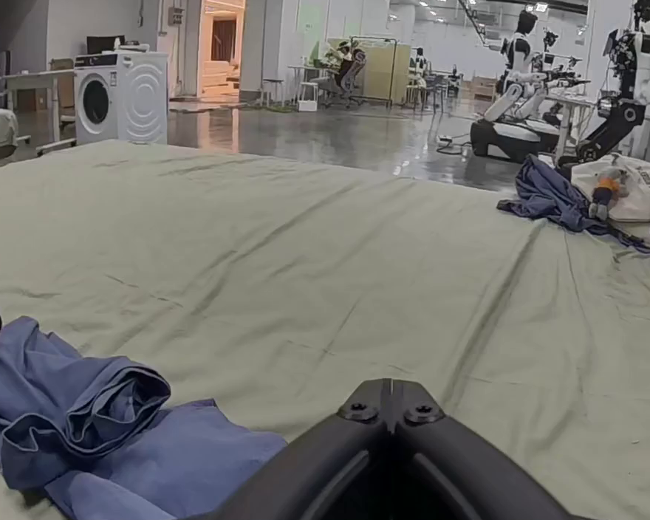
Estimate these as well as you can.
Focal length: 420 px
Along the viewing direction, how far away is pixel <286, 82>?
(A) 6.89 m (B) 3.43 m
A
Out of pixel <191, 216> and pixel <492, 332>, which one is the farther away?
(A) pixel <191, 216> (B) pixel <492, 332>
A
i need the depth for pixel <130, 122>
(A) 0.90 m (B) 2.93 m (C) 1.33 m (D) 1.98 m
B
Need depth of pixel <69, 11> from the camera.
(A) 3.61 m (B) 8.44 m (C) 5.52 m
C
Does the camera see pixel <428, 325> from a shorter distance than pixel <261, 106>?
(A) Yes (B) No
A
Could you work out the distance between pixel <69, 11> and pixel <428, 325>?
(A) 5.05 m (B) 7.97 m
B
